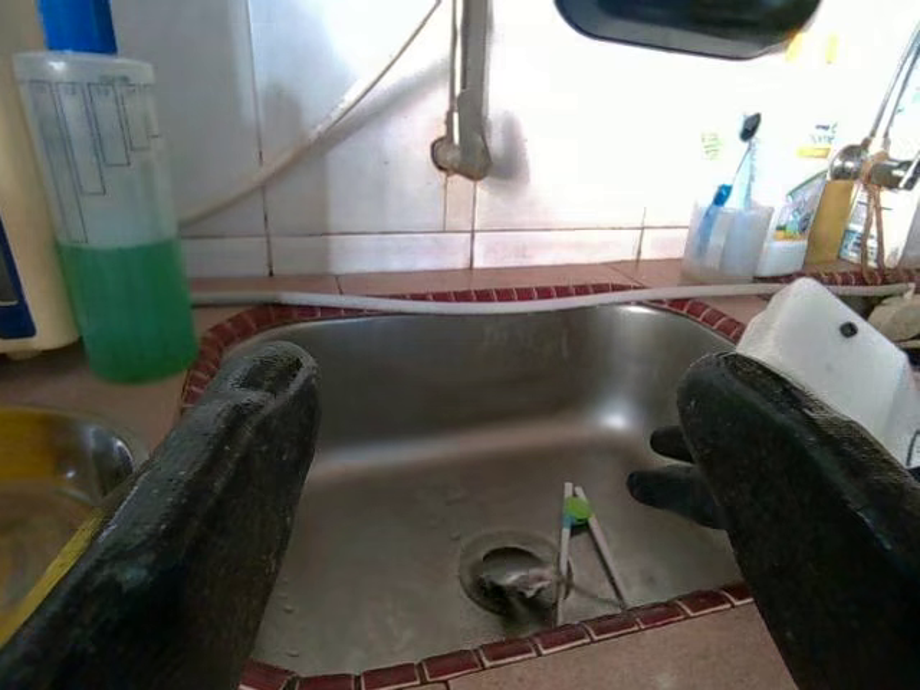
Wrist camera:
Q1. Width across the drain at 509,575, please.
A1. Around 72 millimeters, I'd say.

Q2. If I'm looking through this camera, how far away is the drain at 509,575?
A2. Maybe 422 millimeters.

